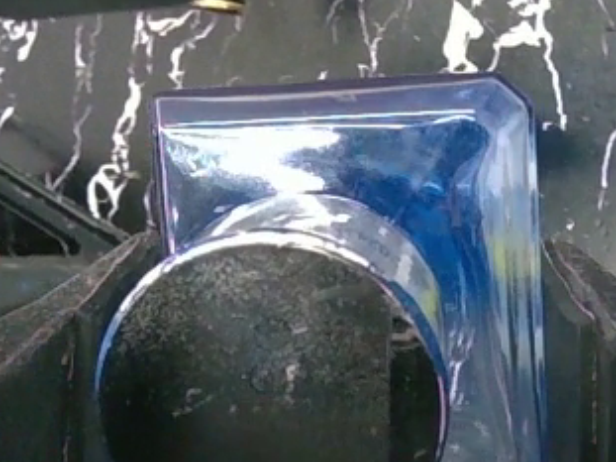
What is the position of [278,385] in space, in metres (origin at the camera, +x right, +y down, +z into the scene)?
(-0.003, 0.016, 0.095)

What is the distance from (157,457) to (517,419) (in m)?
0.053

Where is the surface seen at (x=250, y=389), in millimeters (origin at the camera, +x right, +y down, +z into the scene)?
(-6, 17, 97)

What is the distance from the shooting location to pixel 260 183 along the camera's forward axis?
123mm

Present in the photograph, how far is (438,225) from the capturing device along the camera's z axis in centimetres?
12.4

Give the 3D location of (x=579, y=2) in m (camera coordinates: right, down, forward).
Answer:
(0.121, -0.102, 0.366)

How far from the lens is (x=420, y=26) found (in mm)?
412

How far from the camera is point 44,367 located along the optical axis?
3.84 inches

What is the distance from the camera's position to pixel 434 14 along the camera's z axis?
40.8cm

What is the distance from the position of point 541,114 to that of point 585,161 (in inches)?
1.17

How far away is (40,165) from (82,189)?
0.137 ft

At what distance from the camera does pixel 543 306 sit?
132mm

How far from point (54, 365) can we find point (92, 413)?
14 mm

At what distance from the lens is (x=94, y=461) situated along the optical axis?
0.370 ft

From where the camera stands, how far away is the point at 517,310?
0.415ft

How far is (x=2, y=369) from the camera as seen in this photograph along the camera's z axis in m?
0.092
